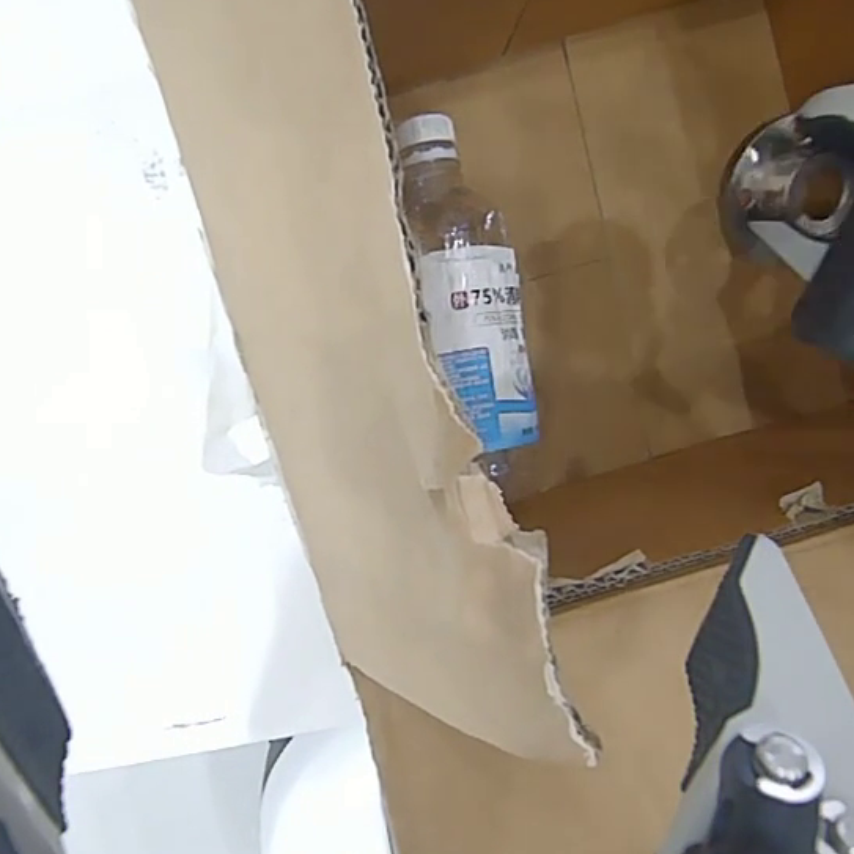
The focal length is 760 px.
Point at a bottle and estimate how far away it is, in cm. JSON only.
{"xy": [474, 327], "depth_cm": 33.5}
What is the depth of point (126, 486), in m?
0.41
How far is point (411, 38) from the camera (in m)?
0.32
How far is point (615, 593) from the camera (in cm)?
25.8
